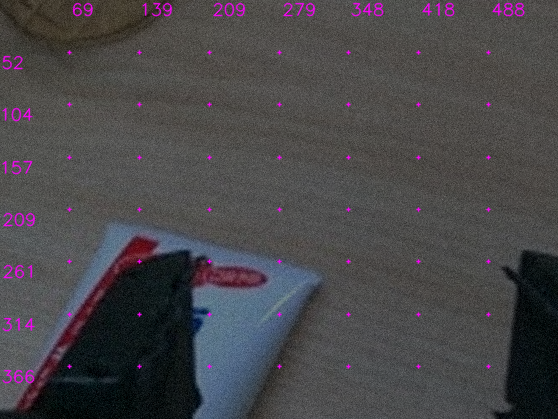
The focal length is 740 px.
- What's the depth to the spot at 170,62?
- 261 millimetres
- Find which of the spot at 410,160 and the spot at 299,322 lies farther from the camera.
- the spot at 410,160
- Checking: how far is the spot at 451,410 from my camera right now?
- 177 millimetres
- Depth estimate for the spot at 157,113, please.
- 247 millimetres
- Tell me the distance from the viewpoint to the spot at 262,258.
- 205 millimetres
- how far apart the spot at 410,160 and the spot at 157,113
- 85 millimetres
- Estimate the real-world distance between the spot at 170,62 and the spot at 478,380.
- 151 millimetres
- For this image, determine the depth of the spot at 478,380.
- 180 millimetres
